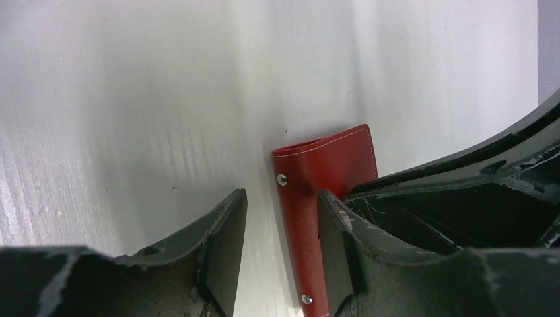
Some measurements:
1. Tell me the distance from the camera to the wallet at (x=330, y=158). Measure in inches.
6.4in
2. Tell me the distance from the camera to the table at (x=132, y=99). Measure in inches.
4.8in
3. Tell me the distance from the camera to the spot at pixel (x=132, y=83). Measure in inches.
4.8in
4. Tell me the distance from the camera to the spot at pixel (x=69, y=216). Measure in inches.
4.4in
